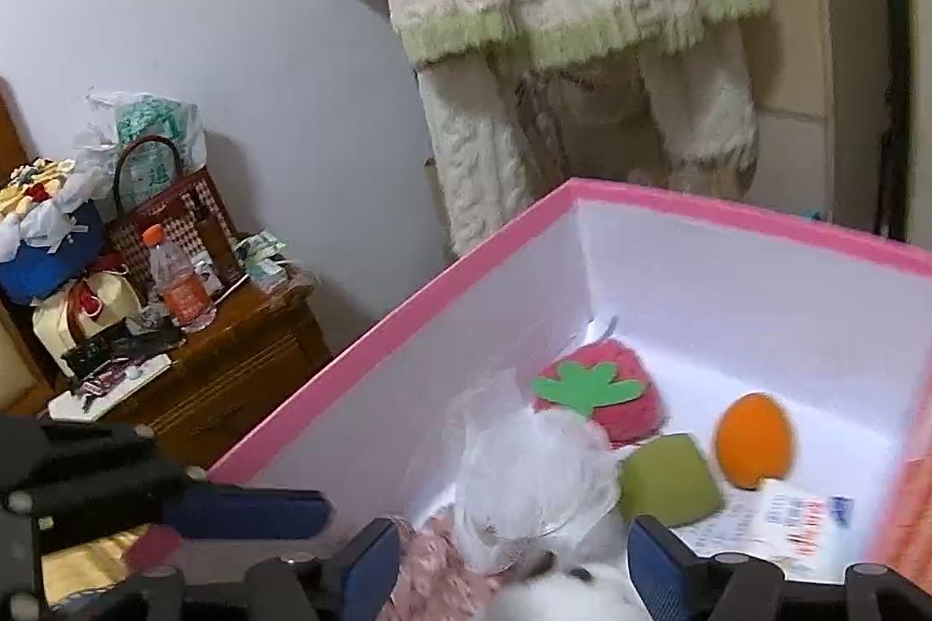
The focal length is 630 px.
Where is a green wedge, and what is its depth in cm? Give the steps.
Pixel: (670, 483)
Opposite edges: (648, 440), (680, 527)
Span in the image = sqrt((680 - 648)**2 + (527 - 440)**2) = 93 px
Real span ~ 4.2 cm
Distance = focal length * real span / span in the image = 630 * 4.2 / 93 = 28.5 cm
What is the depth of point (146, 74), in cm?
91.8
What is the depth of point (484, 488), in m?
0.236
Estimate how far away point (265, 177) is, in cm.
116.7
